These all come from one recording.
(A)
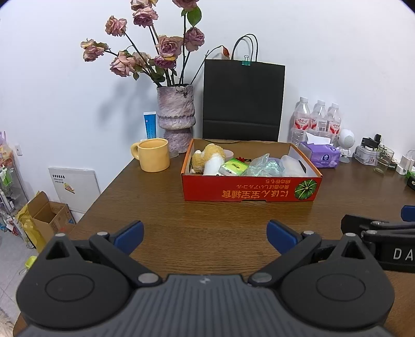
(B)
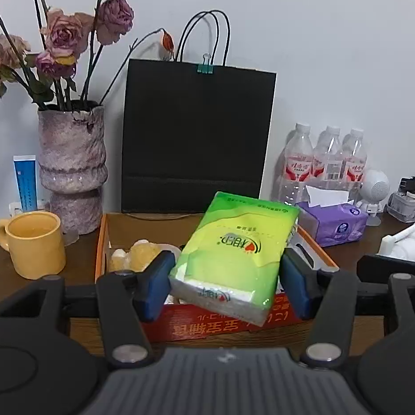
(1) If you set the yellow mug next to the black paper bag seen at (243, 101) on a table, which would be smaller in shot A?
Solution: yellow mug
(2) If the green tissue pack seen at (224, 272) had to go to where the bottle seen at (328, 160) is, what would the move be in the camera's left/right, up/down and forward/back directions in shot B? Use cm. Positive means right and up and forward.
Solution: +22.4, +7.5, +57.9
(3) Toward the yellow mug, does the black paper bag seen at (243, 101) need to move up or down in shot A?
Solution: down
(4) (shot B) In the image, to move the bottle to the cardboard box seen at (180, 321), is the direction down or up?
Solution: down
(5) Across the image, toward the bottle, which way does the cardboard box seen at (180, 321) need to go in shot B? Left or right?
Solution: right
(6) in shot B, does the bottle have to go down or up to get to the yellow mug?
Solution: down
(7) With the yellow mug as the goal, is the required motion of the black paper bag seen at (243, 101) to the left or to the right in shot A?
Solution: left
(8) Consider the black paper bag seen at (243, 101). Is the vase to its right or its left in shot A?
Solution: left
